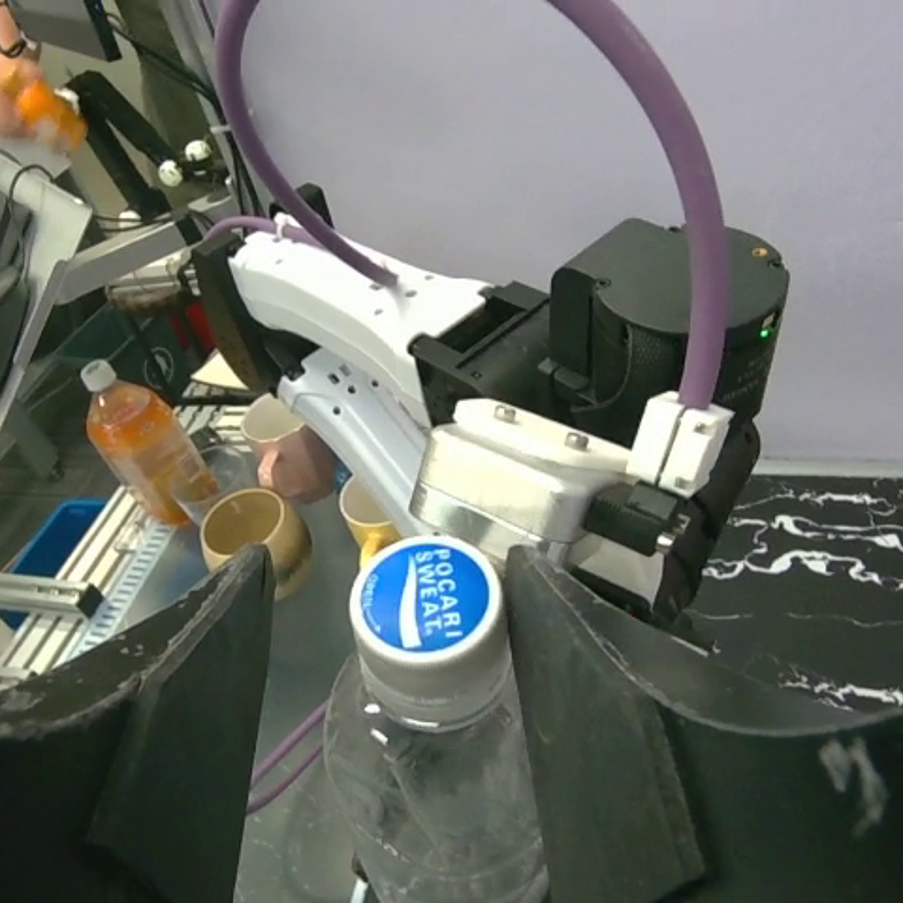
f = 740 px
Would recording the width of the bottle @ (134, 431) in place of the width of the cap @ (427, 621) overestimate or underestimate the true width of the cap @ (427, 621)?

overestimate

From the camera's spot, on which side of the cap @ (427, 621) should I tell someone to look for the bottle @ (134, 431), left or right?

left

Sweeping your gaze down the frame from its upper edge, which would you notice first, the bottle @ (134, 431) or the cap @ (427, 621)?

the bottle

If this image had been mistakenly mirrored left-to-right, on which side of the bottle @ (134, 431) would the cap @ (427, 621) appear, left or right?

left

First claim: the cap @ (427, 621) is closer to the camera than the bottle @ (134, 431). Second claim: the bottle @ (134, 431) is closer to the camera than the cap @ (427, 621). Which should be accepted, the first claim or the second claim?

the first claim

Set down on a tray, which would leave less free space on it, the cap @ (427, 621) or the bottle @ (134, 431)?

the bottle

